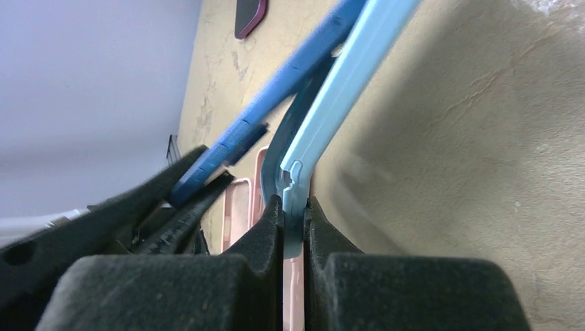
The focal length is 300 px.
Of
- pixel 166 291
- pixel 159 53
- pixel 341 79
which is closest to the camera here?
pixel 166 291

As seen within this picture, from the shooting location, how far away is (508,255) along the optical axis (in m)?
0.114

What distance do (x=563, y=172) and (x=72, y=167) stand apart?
2.726 feet

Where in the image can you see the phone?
[290, 69]

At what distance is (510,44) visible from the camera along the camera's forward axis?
11.8cm

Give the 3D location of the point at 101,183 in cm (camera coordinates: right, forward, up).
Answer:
(-47.7, 72.0, -3.1)

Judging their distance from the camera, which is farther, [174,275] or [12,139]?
[12,139]

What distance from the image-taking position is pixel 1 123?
57.7 cm

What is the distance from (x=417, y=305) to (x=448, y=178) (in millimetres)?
120

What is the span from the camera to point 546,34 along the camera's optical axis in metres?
0.109

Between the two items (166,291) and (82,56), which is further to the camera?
(82,56)

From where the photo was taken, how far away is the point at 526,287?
108 millimetres

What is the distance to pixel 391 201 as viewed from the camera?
0.163 m

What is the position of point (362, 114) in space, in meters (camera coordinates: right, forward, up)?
(0.040, 0.187, 0.035)

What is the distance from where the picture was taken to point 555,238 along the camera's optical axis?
10.2 cm

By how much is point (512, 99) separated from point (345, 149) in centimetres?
9.8

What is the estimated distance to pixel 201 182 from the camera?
5.56 inches

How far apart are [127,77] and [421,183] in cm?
67.2

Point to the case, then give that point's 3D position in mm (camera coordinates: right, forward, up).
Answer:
[345, 83], at (14, 89, 26)
